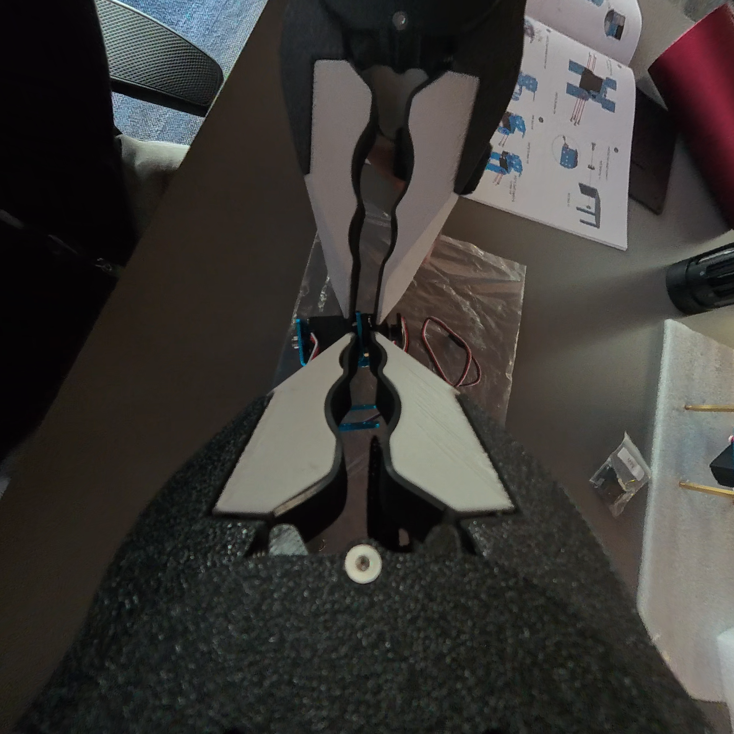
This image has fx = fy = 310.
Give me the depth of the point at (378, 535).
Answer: roughly 0.203 m
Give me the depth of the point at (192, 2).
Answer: roughly 0.994 m
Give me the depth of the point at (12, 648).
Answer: roughly 0.150 m
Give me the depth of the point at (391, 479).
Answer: roughly 0.070 m
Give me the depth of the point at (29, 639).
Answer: roughly 0.152 m
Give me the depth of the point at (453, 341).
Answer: roughly 0.236 m
